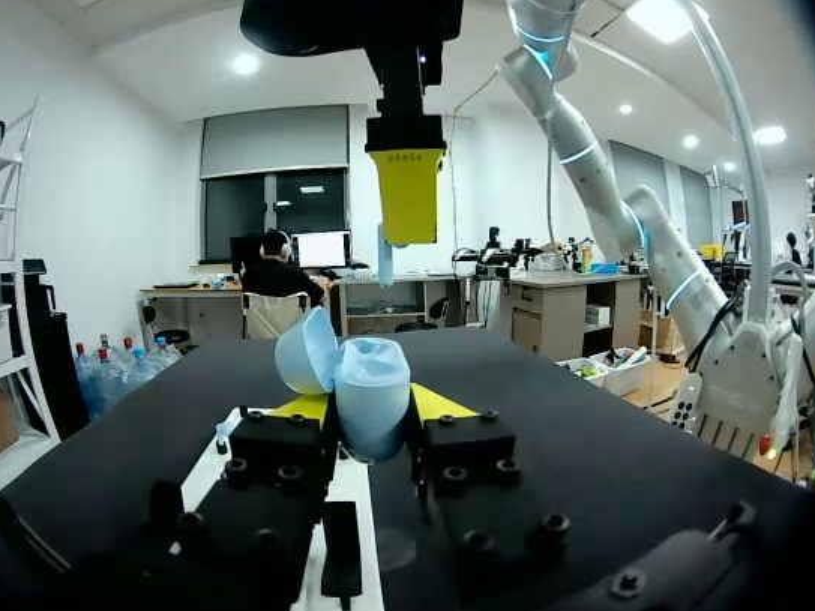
I'm wondering whether the case is less wide than 5cm.
yes

For this image, determine the depth of the case.
10.0cm

